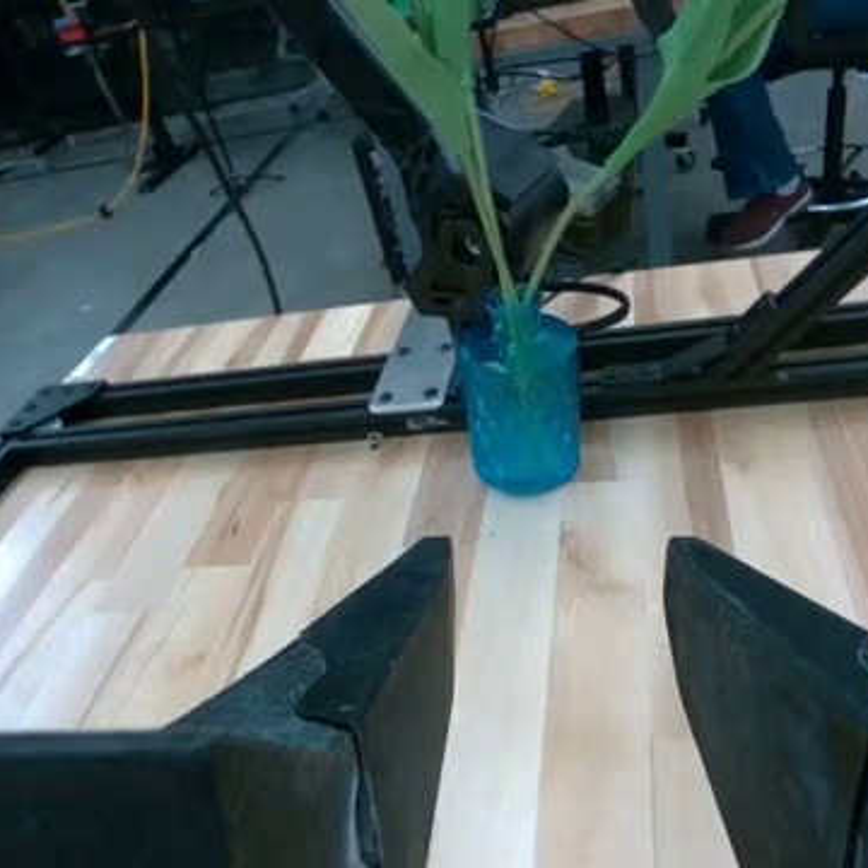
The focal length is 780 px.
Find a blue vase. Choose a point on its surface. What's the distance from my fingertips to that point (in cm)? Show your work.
Where the fingertips would meet: at (560, 578), depth: about 11.0 cm
Blue vase: at (519, 384), depth: about 40.6 cm
Forward = object depth - fingertip depth = 40.6 - 11.0 = 29.6 cm
Right of the fingertips: about 0.6 cm
Down from the fingertips: about -4.9 cm
Straight-line distance = sqrt(forward^2 + right^2 + down^2) = sqrt(29.6^2 + 0.6^2 + (-4.9)^2) = 30.0 cm
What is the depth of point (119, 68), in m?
4.382
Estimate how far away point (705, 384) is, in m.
0.467
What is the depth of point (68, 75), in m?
4.465
